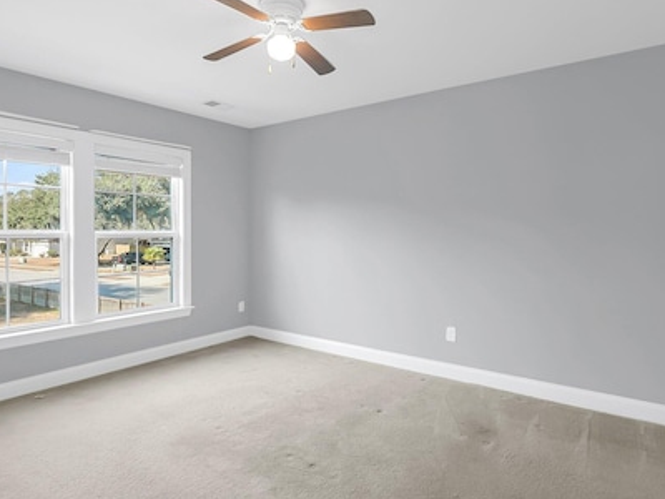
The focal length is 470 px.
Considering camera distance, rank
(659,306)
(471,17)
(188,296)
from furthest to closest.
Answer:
1. (188,296)
2. (659,306)
3. (471,17)

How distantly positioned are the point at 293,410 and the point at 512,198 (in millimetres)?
2381

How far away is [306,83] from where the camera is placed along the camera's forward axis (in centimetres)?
388

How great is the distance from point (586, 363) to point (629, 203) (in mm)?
1196

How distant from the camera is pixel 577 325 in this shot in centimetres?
350

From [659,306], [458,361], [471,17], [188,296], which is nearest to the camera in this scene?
[471,17]

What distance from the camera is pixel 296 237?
204 inches

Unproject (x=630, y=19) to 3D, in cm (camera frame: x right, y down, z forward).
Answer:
(176, -136, 271)

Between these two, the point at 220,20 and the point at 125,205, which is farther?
the point at 125,205

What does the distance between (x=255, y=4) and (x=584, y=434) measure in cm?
330

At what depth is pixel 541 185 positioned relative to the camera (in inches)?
143

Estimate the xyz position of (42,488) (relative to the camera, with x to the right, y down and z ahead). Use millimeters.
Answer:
(-1480, 1211, 2402)

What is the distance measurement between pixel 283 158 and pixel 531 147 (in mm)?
2654

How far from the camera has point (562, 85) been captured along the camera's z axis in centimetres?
349

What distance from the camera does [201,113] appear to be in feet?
15.9

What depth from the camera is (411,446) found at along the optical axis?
2901 millimetres

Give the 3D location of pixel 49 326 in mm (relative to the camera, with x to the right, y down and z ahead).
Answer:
(-2354, 635, 3858)

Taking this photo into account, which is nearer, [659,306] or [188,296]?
[659,306]

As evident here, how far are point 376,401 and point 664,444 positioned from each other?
1.83m

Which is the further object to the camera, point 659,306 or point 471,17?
point 659,306

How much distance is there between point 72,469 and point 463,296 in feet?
10.0

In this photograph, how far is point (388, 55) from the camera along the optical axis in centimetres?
327

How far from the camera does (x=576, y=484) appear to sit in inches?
97.6
